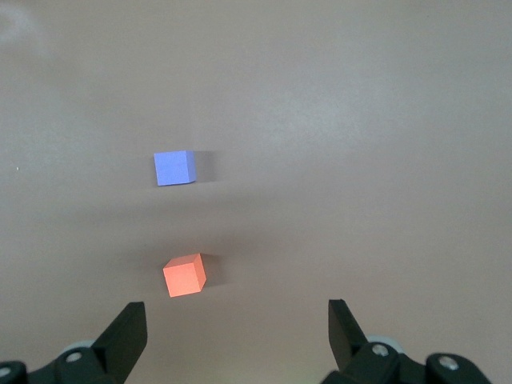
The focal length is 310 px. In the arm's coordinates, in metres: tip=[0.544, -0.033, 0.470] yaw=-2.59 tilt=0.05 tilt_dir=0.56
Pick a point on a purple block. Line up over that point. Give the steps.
Purple block: at (174, 168)
Spot straight below the gripper: (261, 195)
Error right in the image: about -0.159 m
Error up in the image: about 0.058 m
Image right, in the arm's axes = (cos(yaw), sin(yaw)) = (cos(-2.59), sin(-2.59)) = (-0.852, -0.524)
Image up, in the arm's axes = (-sin(yaw), cos(yaw)) = (0.524, -0.852)
Move = error right * image right + error up * image up = -0.159 * (-0.852, -0.524) + 0.058 * (0.524, -0.852) = (0.166, 0.034) m
New position = tip + move = (0.544, -0.033) + (0.166, 0.034) = (0.710, 0.001) m
Length of the move = sqrt(0.166^2 + 0.034^2) = 0.169 m
Lined up before moving (within 0.02 m)? 0.169 >= 0.02, so no
